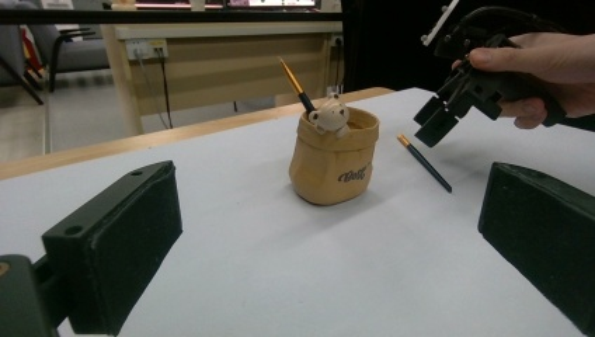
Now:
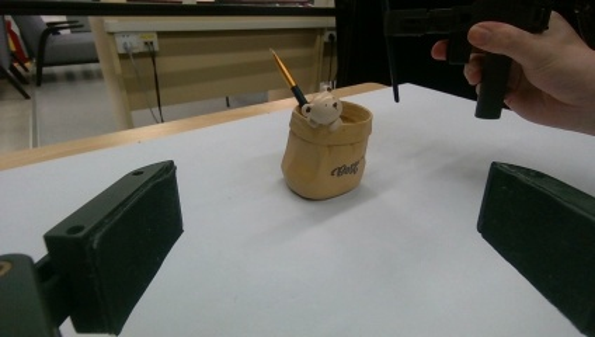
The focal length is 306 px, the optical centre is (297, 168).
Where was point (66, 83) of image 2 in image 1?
[78, 89]
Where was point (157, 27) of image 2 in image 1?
[167, 34]
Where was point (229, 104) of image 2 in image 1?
[237, 109]
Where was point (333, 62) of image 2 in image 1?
[340, 66]
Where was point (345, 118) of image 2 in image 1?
[352, 124]
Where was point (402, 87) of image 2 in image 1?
[409, 92]
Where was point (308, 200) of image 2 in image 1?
[315, 205]
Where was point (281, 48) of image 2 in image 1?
[288, 53]
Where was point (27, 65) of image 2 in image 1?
[40, 71]
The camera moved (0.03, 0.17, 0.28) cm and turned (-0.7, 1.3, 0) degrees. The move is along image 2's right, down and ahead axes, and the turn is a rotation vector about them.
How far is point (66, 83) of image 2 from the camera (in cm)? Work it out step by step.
In image 1: (78, 89)
Lens distortion: small
Without the rotation = (78, 89) rotated by (0.7, -1.3, 0) degrees = (67, 84)
Shift in x = 67 - 66 = 1 px, too small to triangulate
Estimated depth ~ 301.3 cm
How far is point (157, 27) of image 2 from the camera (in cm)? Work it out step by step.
In image 1: (167, 34)
Lens distortion: small
Without the rotation = (167, 34) rotated by (0.7, -1.3, 0) degrees = (158, 28)
Shift in x = 158 - 157 = 1 px, too small to triangulate
Estimated depth ~ 137.2 cm
